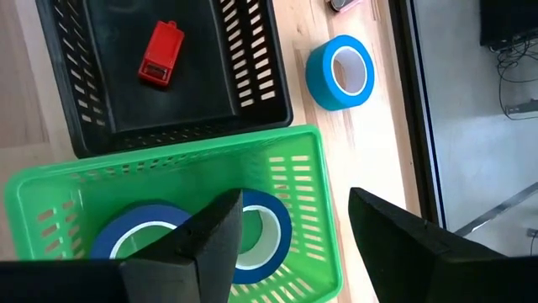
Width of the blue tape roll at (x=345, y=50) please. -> Roughly 6.4 centimeters
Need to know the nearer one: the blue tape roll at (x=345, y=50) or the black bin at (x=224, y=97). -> The black bin
